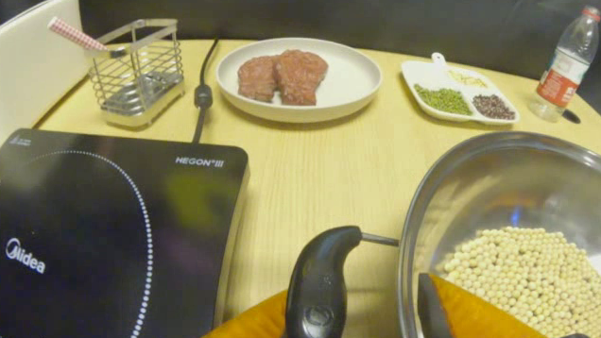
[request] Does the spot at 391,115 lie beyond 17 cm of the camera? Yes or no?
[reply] yes
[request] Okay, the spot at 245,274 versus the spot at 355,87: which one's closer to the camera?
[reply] the spot at 245,274
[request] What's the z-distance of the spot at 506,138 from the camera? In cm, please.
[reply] roughly 18.1 cm
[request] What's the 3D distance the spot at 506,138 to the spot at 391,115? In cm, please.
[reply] roughly 17.5 cm
